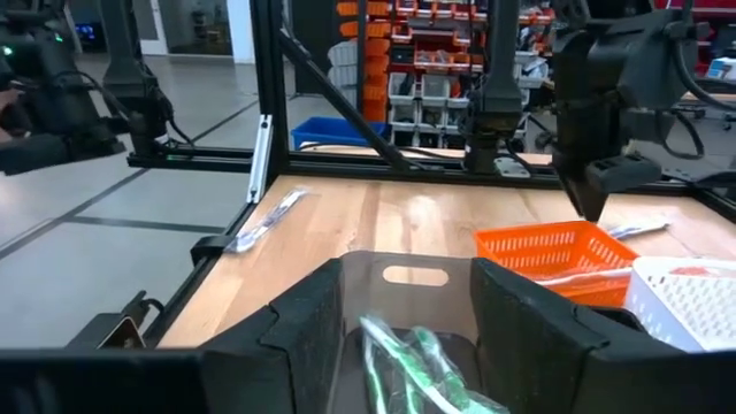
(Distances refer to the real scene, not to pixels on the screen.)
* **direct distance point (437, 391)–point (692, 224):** 21.6 in
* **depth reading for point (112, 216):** 85.3 in
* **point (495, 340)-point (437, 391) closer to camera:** point (495, 340)
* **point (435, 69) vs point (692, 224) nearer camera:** point (692, 224)
